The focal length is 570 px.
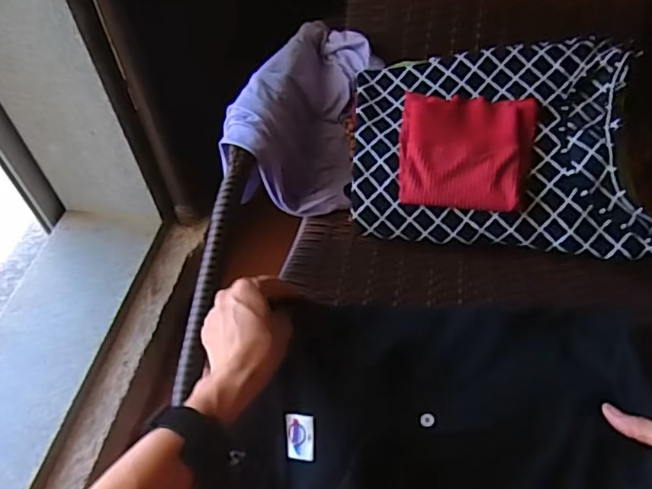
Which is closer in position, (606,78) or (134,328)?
(606,78)

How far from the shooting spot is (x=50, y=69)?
867mm

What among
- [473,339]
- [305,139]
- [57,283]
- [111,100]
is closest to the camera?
[473,339]

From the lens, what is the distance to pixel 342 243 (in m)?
0.70

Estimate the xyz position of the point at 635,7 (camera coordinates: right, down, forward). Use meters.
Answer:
(0.454, -0.348, 0.836)

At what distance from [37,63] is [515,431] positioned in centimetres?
82.7

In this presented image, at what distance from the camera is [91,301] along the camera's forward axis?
0.98 meters

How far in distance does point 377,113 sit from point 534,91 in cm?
18.9

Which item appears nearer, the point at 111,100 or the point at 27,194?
the point at 111,100

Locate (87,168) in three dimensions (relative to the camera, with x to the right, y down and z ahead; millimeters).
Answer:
(-427, -135, 1027)

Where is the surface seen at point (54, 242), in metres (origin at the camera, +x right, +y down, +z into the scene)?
(-0.519, -0.004, 1.097)

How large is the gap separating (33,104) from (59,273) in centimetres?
30.0

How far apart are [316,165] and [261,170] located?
0.361 ft

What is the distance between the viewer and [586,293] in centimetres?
61.3

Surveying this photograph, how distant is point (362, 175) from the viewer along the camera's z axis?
2.226 ft

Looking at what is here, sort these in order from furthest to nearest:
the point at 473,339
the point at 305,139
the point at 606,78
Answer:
the point at 305,139, the point at 606,78, the point at 473,339

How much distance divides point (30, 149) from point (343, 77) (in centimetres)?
57.1

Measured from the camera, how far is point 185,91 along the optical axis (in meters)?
0.96

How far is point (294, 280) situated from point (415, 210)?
0.527ft

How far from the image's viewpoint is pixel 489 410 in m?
0.49

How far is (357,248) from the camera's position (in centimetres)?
69.1

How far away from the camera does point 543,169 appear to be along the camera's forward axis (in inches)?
25.59
